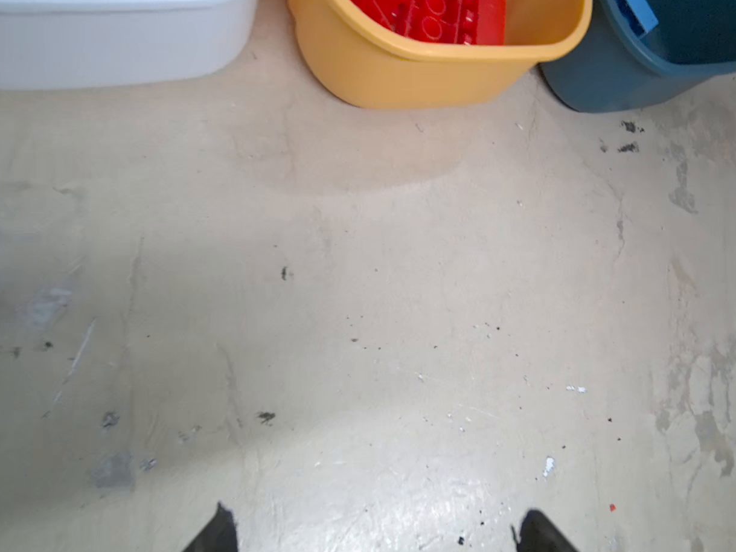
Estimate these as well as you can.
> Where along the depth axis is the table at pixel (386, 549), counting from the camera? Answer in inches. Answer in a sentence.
The table at pixel (386, 549) lies at roughly 7.6 in from the camera.
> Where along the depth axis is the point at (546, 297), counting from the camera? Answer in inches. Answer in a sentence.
The point at (546, 297) lies at roughly 10.0 in from the camera.
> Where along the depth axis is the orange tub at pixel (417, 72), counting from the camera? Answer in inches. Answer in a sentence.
The orange tub at pixel (417, 72) lies at roughly 7.5 in from the camera.
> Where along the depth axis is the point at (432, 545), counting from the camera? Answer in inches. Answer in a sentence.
The point at (432, 545) lies at roughly 7.9 in from the camera.
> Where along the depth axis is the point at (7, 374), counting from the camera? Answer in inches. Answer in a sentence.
The point at (7, 374) lies at roughly 6.3 in from the camera.
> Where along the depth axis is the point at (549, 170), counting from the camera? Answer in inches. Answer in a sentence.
The point at (549, 170) lies at roughly 10.8 in from the camera.
